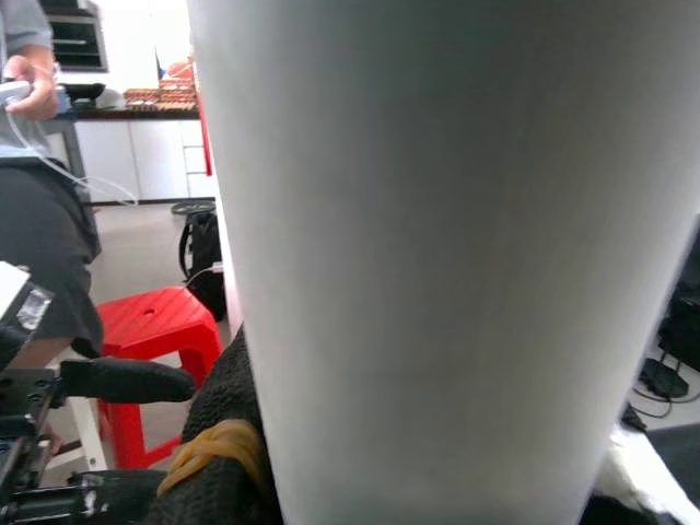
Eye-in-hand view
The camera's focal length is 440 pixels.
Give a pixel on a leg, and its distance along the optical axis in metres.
<438, 253>, 0.055 metres
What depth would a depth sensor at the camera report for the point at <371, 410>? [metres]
0.063 metres
